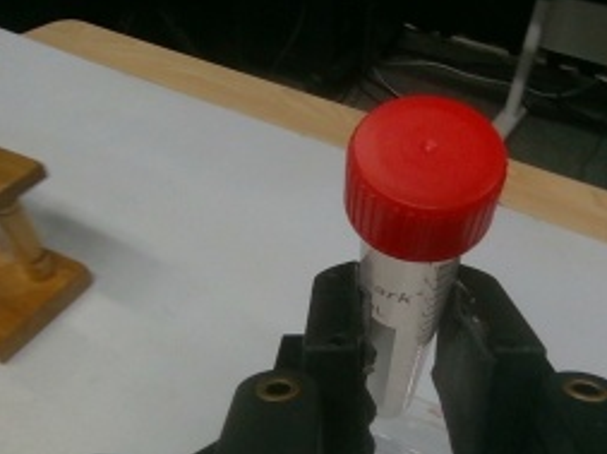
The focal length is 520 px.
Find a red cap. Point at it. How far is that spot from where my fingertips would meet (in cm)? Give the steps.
Where the fingertips would meet: pixel (390, 310), depth ~ 11.2 cm
Red cap: pixel (425, 152), depth ~ 5.5 cm
Ahead = object depth - fingertip depth = 5.5 - 11.2 = -5.7 cm
Right of the fingertips ~ -0.1 cm
Down from the fingertips ~ -2.0 cm
Total distance = sqrt(ahead**2 + right**2 + down**2) = sqrt((-5.7)**2 + (-0.1)**2 + (-2.0)**2) = 6.0 cm
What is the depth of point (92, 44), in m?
0.580
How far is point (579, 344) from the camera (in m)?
0.304
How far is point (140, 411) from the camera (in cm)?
25.9
